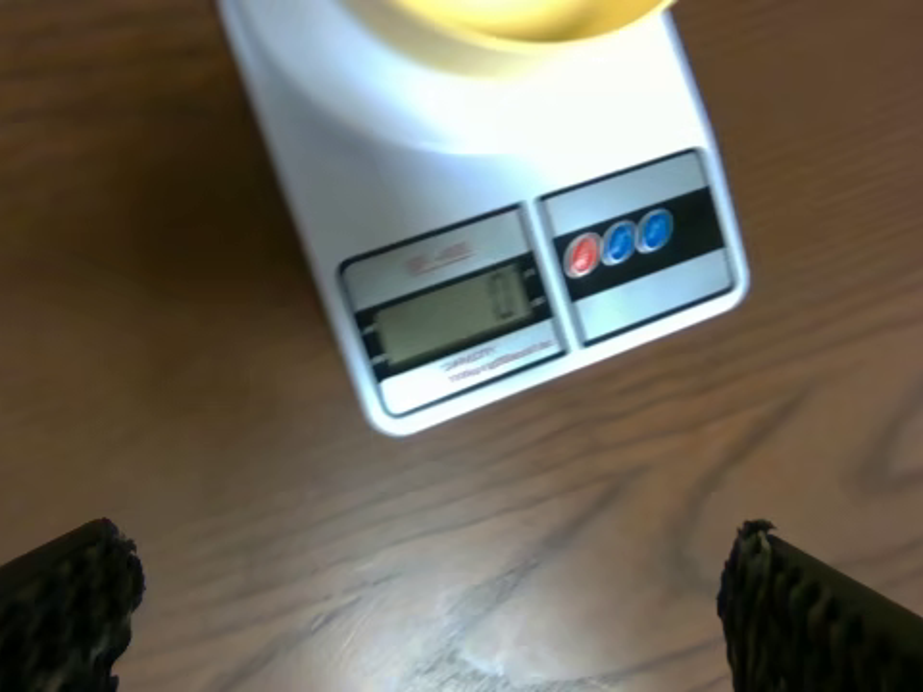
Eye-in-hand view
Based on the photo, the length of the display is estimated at 52 mm.
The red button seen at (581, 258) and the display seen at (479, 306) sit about 41 mm from each other.
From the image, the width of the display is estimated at 20 mm.
